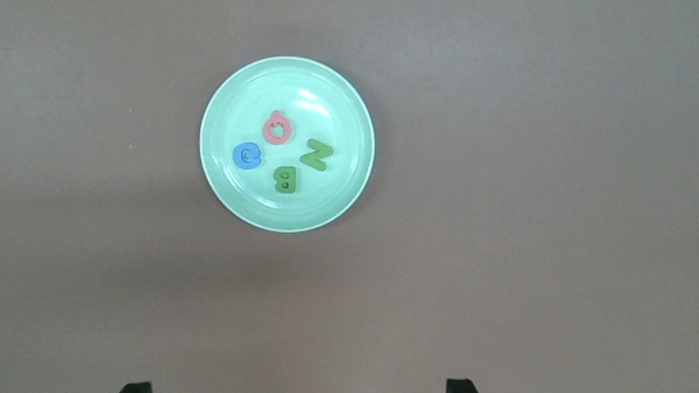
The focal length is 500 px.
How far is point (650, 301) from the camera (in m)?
0.619
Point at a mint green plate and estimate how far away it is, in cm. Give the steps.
Location: (287, 136)
Endpoints: (287, 57), (287, 231)
Apparent size = 231 - 57 = 174 px
Physical size: about 19.9 cm
Distance = focal length * physical size / apparent size = 500 * 19.9 / 174 = 57.2 cm
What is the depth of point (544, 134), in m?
0.581
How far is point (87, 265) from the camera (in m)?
0.617
